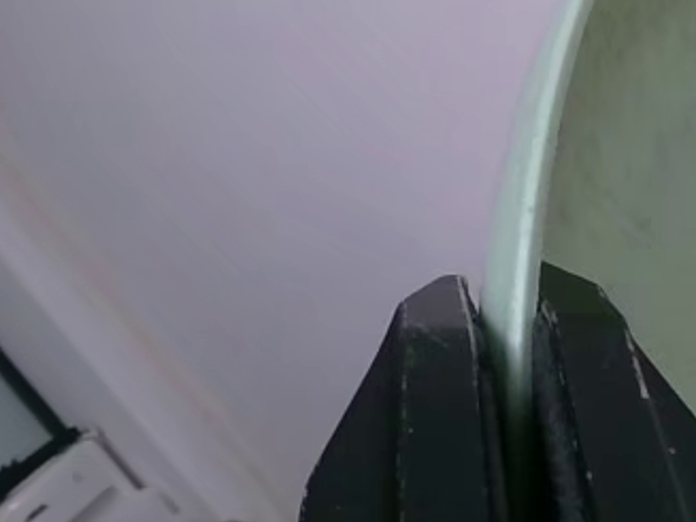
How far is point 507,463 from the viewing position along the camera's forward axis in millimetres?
71

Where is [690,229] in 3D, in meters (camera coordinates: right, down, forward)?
(0.053, -0.005, 0.128)

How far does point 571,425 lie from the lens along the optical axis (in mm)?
66

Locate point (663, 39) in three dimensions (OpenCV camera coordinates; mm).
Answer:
(48, -34, 124)

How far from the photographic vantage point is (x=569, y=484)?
64 millimetres

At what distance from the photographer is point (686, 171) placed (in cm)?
12.8

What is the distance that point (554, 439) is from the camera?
6.7 cm

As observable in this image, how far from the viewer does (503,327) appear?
76mm

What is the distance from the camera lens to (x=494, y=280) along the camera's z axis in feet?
0.258

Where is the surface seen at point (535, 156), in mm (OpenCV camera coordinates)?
(18, -10, 79)

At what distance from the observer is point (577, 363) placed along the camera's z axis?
2.76 inches

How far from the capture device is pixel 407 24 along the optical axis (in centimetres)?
82.0

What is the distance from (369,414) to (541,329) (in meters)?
0.018
